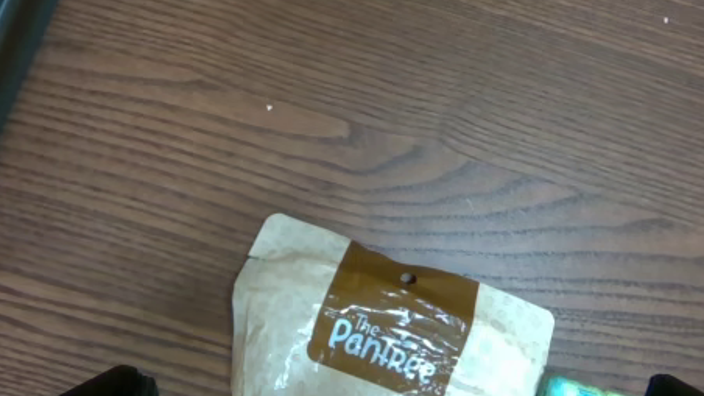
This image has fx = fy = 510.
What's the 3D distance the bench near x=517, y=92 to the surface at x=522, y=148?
roughly 33mm

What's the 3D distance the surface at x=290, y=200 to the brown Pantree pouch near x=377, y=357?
roughly 92mm

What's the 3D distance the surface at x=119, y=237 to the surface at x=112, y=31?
roughly 111mm

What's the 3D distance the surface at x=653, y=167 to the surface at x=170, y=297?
roughly 269mm

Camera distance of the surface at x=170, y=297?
roughly 256mm

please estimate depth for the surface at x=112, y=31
roughly 283mm

